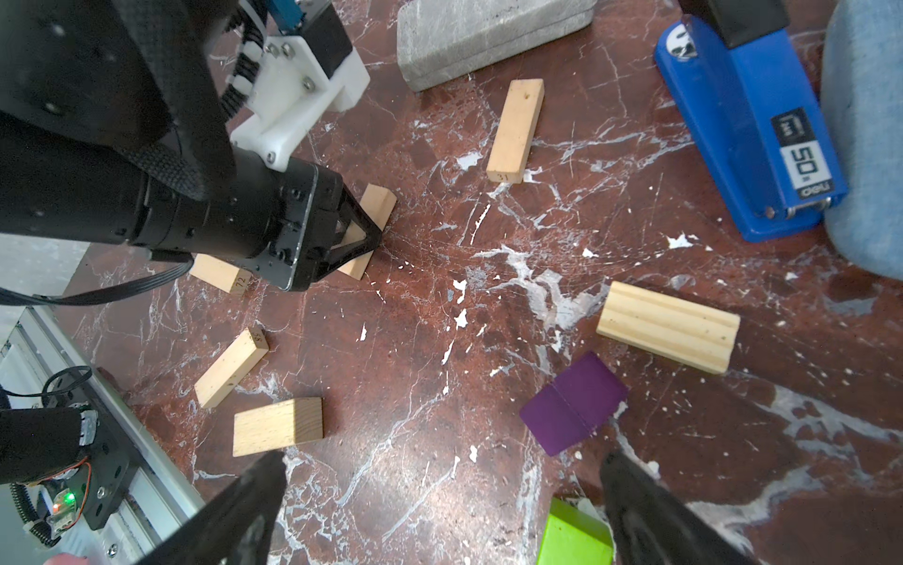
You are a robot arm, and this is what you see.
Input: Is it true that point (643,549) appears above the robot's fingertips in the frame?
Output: no
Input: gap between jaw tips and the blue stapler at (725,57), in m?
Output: 0.232
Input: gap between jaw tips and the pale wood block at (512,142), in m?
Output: 0.213
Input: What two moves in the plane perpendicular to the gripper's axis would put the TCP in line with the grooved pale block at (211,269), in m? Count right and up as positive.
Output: -0.232, -0.048
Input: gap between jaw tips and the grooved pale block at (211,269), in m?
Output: 0.338
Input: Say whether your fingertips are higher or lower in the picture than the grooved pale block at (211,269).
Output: lower
